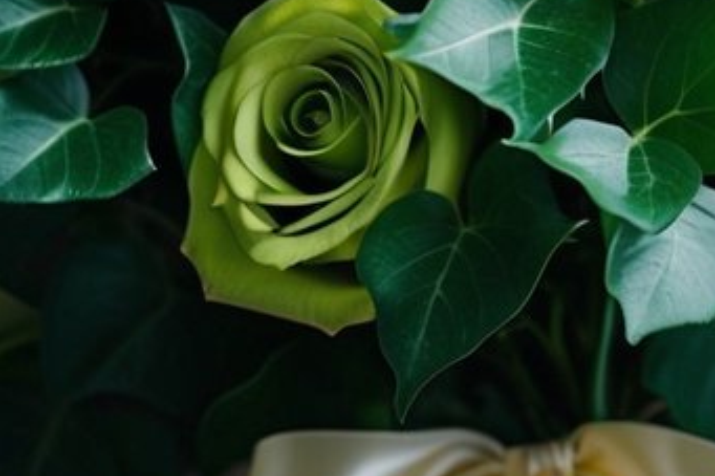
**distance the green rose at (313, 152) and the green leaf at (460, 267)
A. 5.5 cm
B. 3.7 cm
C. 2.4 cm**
B. 3.7 cm

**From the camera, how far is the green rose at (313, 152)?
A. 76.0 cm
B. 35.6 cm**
A. 76.0 cm

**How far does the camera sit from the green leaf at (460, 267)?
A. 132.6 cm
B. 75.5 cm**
B. 75.5 cm

